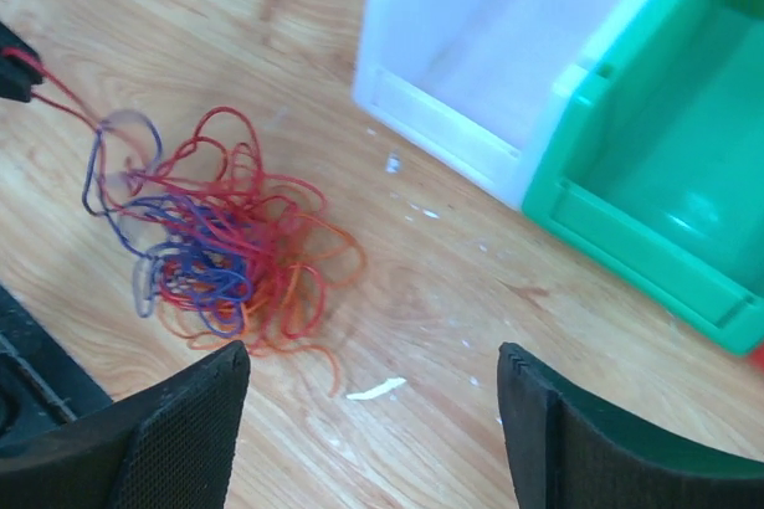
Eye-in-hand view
<question>Relative to my gripper, is the green bin at pixel (731,171) on the left or the right?</question>
<answer>Right.</answer>
<question>In a straight line, how far is the white bin at pixel (475,60) from the fingertips?</question>
<answer>249 millimeters.</answer>
<question>remaining TCP advance to the green bin at pixel (731,171)?</question>
<answer>145 millimeters.</answer>
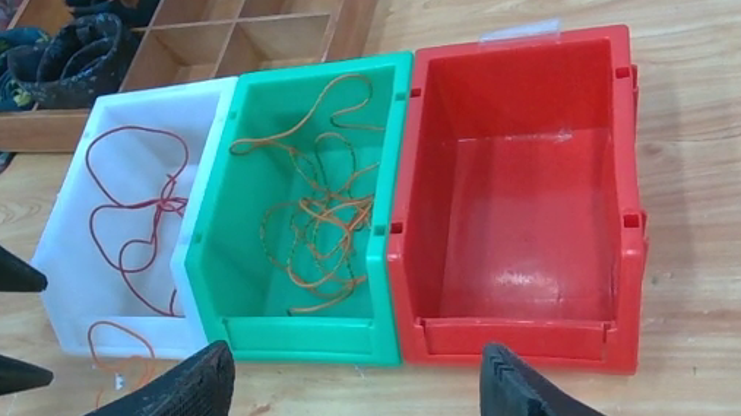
<question>Relative to my gripper, is the green plastic bin at pixel (249,297) on the left or the right?</question>
<answer>Left.</answer>
<question>In a straight line, how far is the white plastic bin at pixel (136,156) from the fingertips?</question>
<answer>390 millimeters.</answer>
<question>remaining TCP advance to the green plastic bin at pixel (249,297)?</question>
<answer>170 millimeters.</answer>
